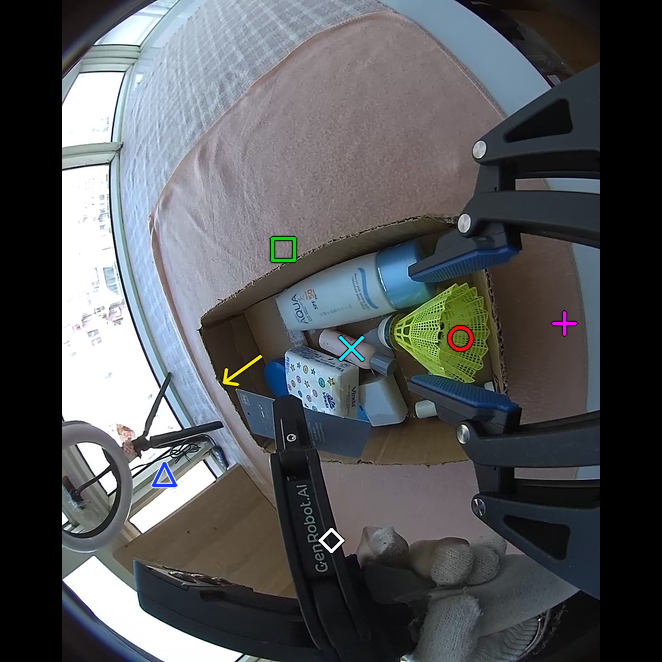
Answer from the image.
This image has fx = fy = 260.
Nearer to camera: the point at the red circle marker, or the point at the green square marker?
The point at the red circle marker.
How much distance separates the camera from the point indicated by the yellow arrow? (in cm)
25.4 cm.
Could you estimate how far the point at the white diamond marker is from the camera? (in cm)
6.2 cm.
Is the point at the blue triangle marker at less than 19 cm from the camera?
No.
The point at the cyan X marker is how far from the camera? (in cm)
21.0 cm.
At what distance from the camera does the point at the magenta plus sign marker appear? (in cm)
15.4 cm.
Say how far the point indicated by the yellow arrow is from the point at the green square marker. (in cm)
15.7 cm.
